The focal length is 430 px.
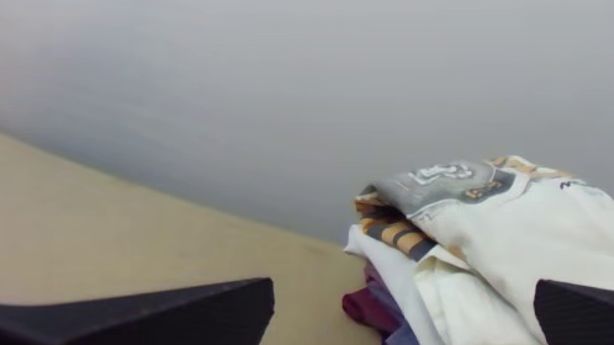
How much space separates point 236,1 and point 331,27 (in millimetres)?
150

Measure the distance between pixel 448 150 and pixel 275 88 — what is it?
0.871 feet

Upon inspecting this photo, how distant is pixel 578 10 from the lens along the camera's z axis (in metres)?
0.513

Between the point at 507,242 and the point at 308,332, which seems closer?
the point at 507,242

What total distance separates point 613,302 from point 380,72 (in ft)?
1.795

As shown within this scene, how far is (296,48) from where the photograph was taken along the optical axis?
59.1 centimetres

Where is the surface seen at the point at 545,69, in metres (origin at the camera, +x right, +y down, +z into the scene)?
(0.345, -0.158, 0.541)

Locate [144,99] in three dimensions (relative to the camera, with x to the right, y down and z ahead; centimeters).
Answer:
(-26.3, -11.4, 63.7)

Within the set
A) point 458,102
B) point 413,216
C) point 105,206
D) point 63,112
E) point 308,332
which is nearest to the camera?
point 413,216

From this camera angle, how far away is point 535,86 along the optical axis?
548mm

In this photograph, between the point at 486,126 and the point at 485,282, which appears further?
the point at 486,126

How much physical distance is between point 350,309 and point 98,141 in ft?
1.709

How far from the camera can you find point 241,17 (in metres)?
0.594

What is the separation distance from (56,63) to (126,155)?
0.759ft

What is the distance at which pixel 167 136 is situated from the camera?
0.641m

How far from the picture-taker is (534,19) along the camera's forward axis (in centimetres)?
52.9

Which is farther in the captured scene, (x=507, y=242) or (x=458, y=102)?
(x=458, y=102)

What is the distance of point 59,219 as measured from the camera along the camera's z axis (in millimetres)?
431

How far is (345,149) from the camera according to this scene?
1.988 ft

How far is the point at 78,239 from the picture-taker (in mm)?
404

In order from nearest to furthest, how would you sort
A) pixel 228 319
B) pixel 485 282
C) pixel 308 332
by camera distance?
1. pixel 228 319
2. pixel 485 282
3. pixel 308 332

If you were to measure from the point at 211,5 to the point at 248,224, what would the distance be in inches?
12.86

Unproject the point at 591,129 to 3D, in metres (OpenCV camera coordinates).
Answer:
(0.433, -0.070, 0.546)
